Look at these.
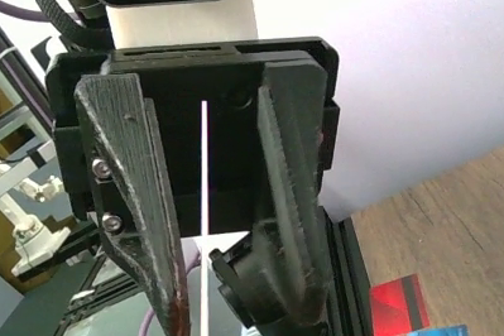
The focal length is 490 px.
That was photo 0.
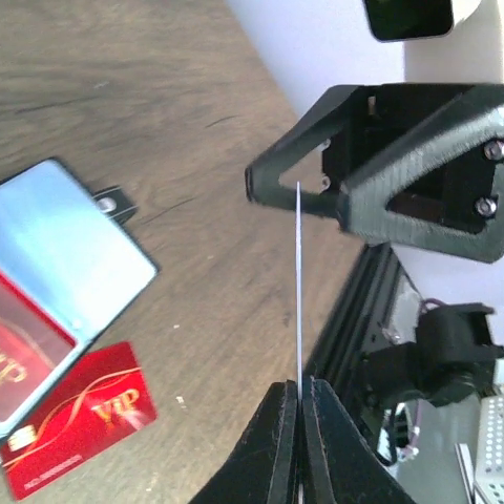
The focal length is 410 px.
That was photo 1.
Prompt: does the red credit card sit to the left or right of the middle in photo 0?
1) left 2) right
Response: 2

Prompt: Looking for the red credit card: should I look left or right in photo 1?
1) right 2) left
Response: 2

